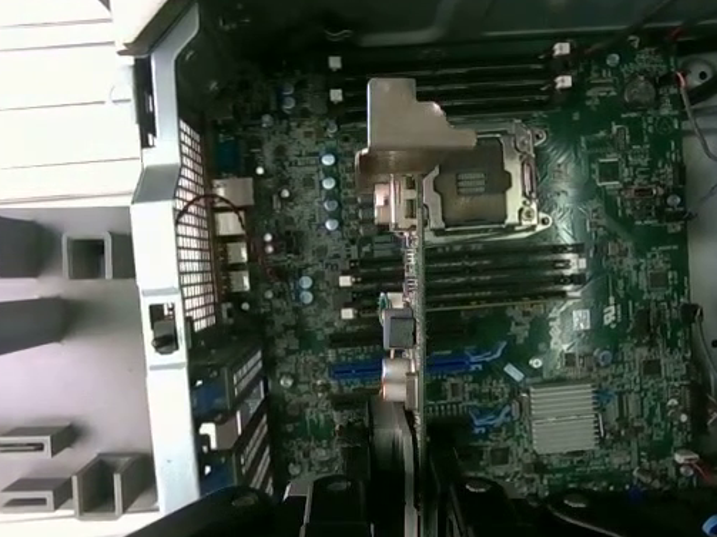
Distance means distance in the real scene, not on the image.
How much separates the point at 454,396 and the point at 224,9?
10.32 inches

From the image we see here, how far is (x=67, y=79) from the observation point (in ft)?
1.258

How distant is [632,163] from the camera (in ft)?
1.197

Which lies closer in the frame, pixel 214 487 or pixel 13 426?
pixel 214 487

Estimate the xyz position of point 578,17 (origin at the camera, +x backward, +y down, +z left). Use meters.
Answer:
(-0.341, -0.153, -0.134)

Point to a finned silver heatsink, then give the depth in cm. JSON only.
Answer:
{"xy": [566, 419], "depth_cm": 36.1}

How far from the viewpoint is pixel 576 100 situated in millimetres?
365

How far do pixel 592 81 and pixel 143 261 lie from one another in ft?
0.992

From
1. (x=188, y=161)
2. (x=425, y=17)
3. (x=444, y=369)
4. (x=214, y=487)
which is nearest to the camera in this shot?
(x=214, y=487)

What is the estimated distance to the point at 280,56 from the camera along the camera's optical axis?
14.30 inches

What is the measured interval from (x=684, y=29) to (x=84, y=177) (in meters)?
0.406

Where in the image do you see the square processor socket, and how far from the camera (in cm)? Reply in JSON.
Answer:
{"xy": [481, 190], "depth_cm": 36.2}

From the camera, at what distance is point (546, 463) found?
36.7cm

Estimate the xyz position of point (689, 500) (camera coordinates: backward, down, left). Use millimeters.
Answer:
(-357, 152, -217)

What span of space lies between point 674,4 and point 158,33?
28.8cm

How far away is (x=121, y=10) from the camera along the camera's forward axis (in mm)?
219

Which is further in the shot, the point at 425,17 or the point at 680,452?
the point at 680,452

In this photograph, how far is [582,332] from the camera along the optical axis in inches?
14.43

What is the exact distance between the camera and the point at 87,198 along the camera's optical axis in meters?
0.385
